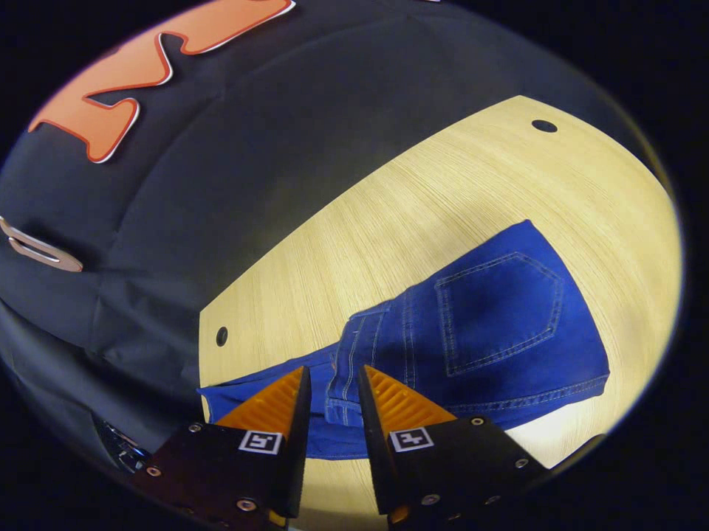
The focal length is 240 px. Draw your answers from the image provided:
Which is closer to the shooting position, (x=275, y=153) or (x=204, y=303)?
(x=275, y=153)

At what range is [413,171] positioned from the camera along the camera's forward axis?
0.404 m

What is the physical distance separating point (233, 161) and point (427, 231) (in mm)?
306

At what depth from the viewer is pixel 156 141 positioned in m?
0.184

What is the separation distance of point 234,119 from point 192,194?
0.151 metres

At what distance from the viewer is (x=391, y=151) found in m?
0.391

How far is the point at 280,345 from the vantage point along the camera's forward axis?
379 millimetres

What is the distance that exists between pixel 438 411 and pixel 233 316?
544mm

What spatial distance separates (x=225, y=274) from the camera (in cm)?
51.9

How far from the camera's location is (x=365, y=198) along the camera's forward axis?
0.439 meters

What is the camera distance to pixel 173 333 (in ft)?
1.858

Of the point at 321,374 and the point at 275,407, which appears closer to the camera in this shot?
the point at 275,407

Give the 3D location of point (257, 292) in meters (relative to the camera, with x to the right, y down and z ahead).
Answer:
(-0.216, 0.068, 0.493)

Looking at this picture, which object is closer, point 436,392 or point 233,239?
point 436,392

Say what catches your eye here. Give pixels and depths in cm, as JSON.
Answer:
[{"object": "pale wood-grain tabletop", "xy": [442, 214], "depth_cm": 32.9}]

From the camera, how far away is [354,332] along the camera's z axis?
0.292 metres

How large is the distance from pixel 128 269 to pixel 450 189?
0.667 m

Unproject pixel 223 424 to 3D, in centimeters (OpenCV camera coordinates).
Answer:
(-5.4, 7.8, 6.8)
